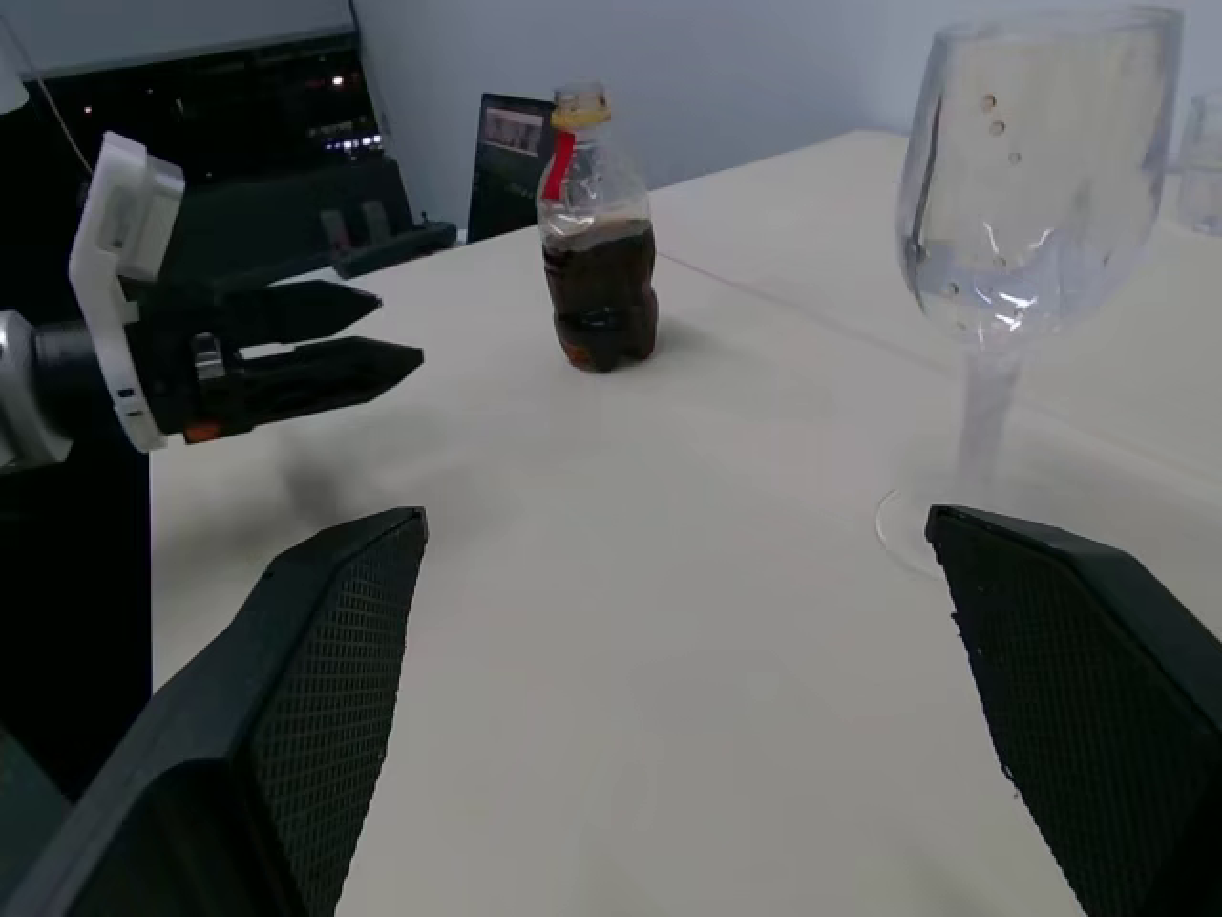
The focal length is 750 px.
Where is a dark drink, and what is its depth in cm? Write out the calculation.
Pixel: (600, 268)
Opposite edges: (596, 226), (616, 366)
Size in pixels = √((616 - 596)² + (366 - 226)²) = 141 px
Real size ≈ 8.1 cm
Distance from the camera = focal length · real size / size in pixels = 750 · 8.1 / 141 = 43.1 cm
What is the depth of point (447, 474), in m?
0.38
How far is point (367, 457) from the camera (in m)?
0.40
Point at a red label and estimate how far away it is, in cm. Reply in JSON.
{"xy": [566, 138], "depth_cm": 38.1}
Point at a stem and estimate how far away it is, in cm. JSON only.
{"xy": [990, 373], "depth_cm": 24.2}
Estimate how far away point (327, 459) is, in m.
0.41
